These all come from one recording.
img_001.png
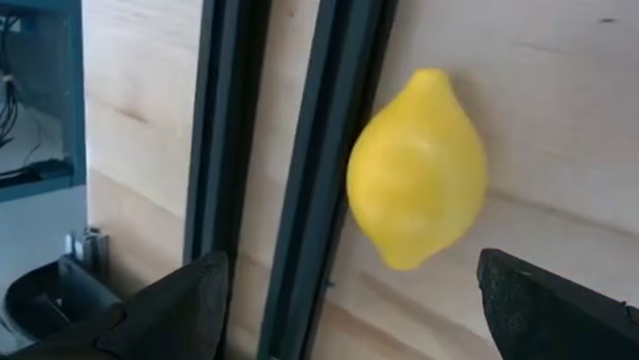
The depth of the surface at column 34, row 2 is 1653 millimetres.
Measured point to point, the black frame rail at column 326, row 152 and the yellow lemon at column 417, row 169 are 44 millimetres apart.
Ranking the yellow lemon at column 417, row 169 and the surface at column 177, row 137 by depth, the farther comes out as the surface at column 177, row 137.
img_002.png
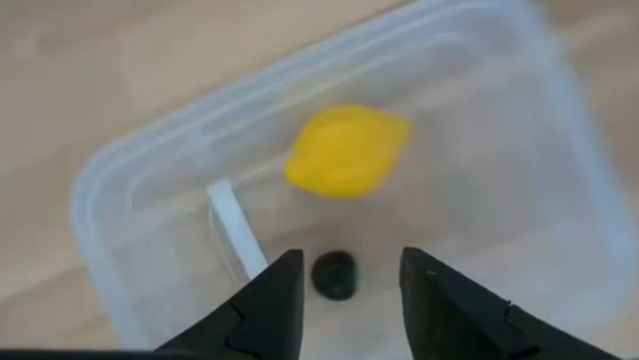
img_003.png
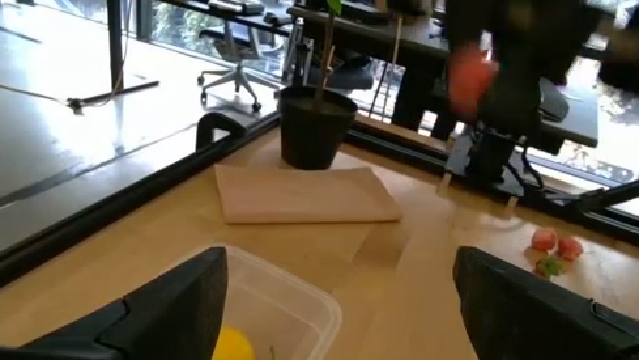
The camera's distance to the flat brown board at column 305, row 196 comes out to 548 millimetres.
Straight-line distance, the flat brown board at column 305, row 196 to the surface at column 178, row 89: 2710 millimetres.
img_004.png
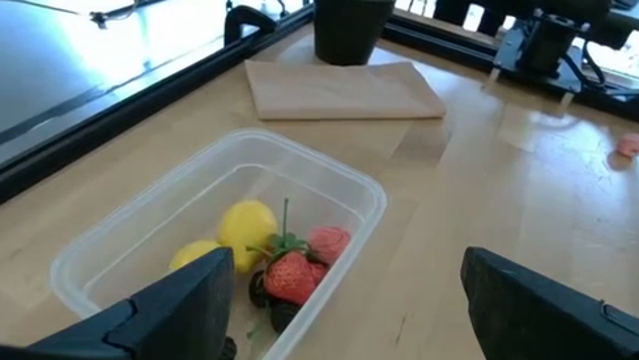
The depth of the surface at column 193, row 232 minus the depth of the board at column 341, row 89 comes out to -248 millimetres.
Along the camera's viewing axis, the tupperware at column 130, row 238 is 231 millimetres out.
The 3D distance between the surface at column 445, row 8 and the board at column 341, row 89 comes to 562 millimetres.
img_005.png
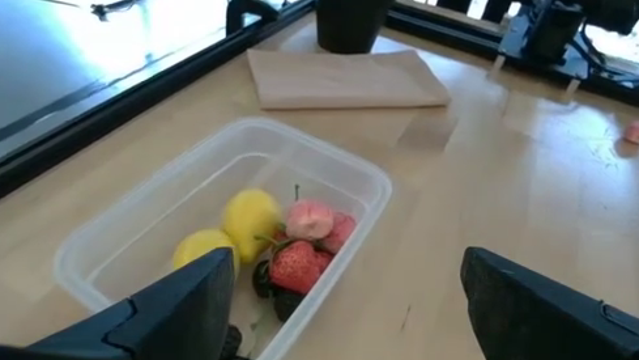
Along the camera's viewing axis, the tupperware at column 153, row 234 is 245 millimetres out.
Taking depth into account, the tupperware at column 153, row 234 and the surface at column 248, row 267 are 79 millimetres apart.
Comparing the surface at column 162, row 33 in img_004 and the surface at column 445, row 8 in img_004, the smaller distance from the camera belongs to the surface at column 445, row 8 in img_004.
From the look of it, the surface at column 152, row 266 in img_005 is 254 millimetres from the camera.
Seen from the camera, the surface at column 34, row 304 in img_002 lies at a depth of 218 millimetres.
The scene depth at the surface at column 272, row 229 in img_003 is 489 millimetres.
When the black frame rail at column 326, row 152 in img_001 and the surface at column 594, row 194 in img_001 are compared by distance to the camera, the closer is the surface at column 594, row 194 in img_001.
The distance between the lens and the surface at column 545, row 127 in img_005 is 530 millimetres.
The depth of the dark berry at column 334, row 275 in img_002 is 218 millimetres.
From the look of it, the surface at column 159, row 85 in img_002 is 223 millimetres from the camera.
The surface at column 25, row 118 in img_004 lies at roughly 1642 millimetres from the camera.
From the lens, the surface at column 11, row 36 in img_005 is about 2039 millimetres away.
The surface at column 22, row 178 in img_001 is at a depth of 1718 millimetres.
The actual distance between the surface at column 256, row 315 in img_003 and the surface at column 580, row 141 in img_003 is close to 792 millimetres.
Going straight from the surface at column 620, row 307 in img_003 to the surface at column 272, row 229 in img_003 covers 416 millimetres.
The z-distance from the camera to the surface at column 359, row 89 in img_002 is 229 millimetres.
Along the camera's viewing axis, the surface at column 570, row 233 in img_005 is 392 millimetres out.
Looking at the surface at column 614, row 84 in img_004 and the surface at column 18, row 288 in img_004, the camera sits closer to the surface at column 18, row 288 in img_004.
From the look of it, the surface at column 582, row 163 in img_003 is 2876 millimetres from the camera.
